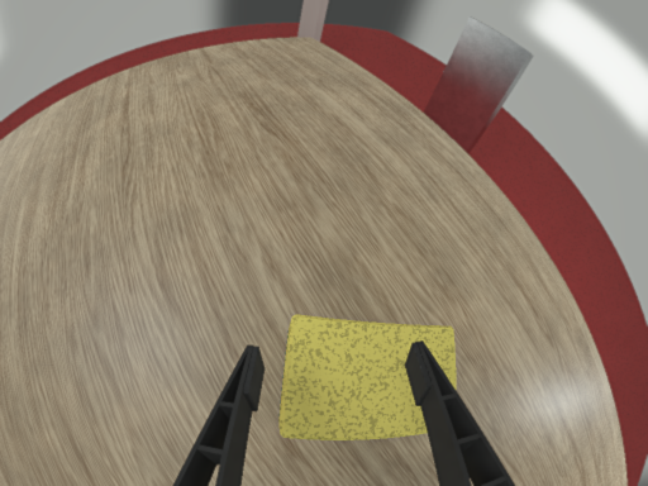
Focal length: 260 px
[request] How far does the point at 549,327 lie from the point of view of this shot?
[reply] Roughly 204 mm from the viewpoint.
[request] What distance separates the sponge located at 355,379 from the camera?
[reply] 123 mm from the camera.
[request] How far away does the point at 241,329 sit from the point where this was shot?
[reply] It's roughly 159 mm from the lens.
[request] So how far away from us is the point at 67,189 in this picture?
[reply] Close to 179 mm.
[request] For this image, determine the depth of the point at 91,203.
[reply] 179 mm.
